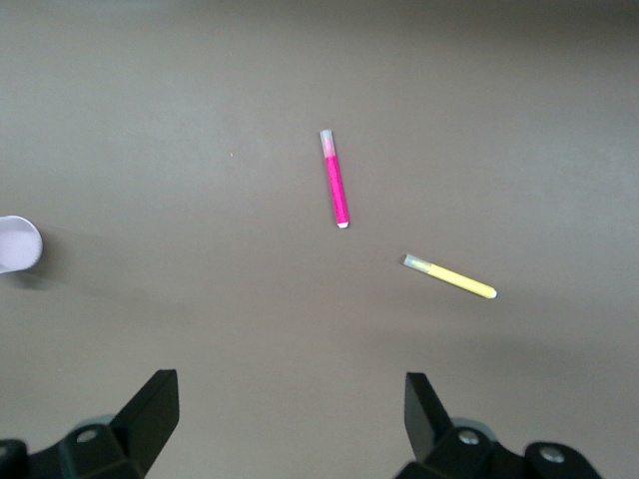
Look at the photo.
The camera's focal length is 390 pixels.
The point at (431, 337) — depth? Answer in a sentence. Answer: The z-distance from the camera to the point at (431, 337) is 54.7 cm.
Estimate how far the point at (70, 370) lies from the point at (602, 349) in the physical scene. Answer in a sentence. Answer: In the real scene, the point at (602, 349) and the point at (70, 370) are separated by 78.4 cm, point to point.
How far from the camera would you say the point at (602, 349) is? Answer in a sentence. Answer: Measured from the camera, the point at (602, 349) is 53.2 cm away.
Judge whether the point at (313, 396) lies more than 23 cm away from the camera. (Y/N) Answer: Y
For this image, is the point at (70, 370) less than 100 cm away from the camera? (Y/N) Answer: Y
So how far away from us is the point at (532, 185) in this picture? Answer in a sentence. Answer: From the lens, the point at (532, 185) is about 51.6 cm away.
In this picture, how far from the camera is the point at (313, 107)? Answer in a sentence. Answer: The depth of the point at (313, 107) is 52.7 cm.
